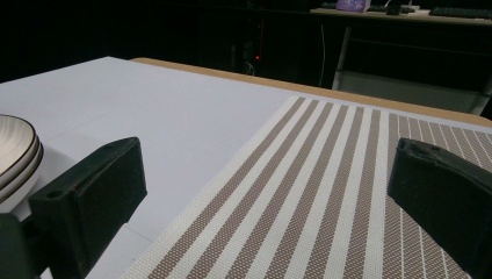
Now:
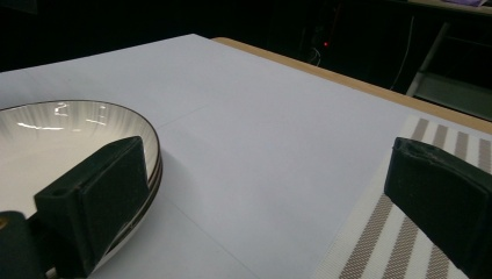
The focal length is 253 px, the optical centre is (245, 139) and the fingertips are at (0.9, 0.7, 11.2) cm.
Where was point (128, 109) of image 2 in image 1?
[10, 117]
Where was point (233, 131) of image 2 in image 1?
[131, 129]
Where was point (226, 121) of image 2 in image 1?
[126, 122]
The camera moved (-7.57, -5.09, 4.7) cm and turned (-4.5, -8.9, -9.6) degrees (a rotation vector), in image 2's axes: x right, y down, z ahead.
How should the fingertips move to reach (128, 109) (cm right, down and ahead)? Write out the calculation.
Same point in image 1: (10, 117)
Lens distortion: small
With the camera's turn undone = (10, 117) rotated by (4.5, 8.9, 9.6) degrees = (79, 69)
Disparity in x = 79 − 128 = -49 px
Pixels from centre = 79 − 245 = -166 px
Depth = (focal length × move right − pixels from centre × move ahead) ÷ disparity = (253 × (-7.57) − (-166) × 4.7) ÷ (-49) = (-1915.21 − (-780.2)) ÷ (-49) = -1135.01 ÷ (-49) = 23.2 cm
Right of the camera = (x − centre x) × depth ÷ focal length = (128 − 245) × 23.2 ÷ 253 = -10.7 cm
Down from the camera = (y − centre y) × depth ÷ focal length = (109 − 139) × 23.2 ÷ 253 = -2.8 cm
Offset = (right, down, depth) − fingertips = (-10.7, -2.8, 23.2) − (0.9, 0.7, 11.2) = (-11.6, -3.5, 12.0) cm
Would the fingertips close on that exact spot? no
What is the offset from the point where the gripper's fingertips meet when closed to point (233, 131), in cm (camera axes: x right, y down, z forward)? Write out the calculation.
Same point in image 1: (131, 129)
Lens distortion: small
With the camera's turn undone = (131, 129) rotated by (4.5, 8.9, 9.6) degrees = (179, 95)
Disparity in x = 179 − 233 = -54 px
Pixels from centre = 179 − 245 = -66 px
Depth = (focal length × move right − pixels from centre × move ahead) ÷ disparity = (253 × (-7.57) − (-66) × 4.7) ÷ (-54) = (-1915.21 − (-310.2)) ÷ (-54) = -1605.01 ÷ (-54) = 29.7 cm
Right of the camera = (x − centre x) × depth ÷ focal length = (233 − 245) × 29.7 ÷ 253 = -1.4 cm
Down from the camera = (y − centre y) × depth ÷ focal length = (131 − 139) × 29.7 ÷ 253 = -0.9 cm
Offset = (right, down, depth) − fingertips = (-1.4, -0.9, 29.7) − (0.9, 0.7, 11.2) = (-2.3, -1.6, 18.5) cm
Would the fingertips close on that exact spot? no
